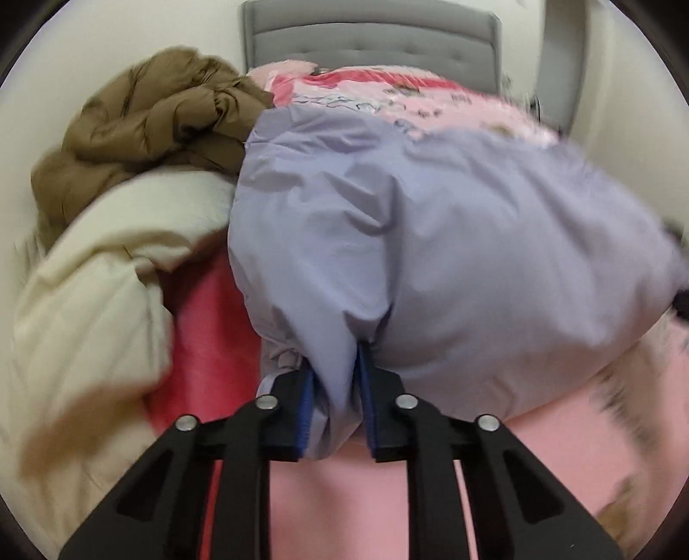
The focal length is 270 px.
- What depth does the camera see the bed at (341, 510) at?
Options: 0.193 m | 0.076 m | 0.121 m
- 0.121 m
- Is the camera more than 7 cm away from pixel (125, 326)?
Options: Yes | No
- Yes
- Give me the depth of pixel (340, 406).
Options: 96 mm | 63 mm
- 96 mm
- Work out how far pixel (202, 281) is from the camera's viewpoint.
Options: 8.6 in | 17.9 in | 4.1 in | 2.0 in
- 8.6 in
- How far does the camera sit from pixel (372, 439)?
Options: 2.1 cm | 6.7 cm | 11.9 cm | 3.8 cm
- 6.7 cm
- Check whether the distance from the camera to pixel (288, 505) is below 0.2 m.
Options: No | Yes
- Yes
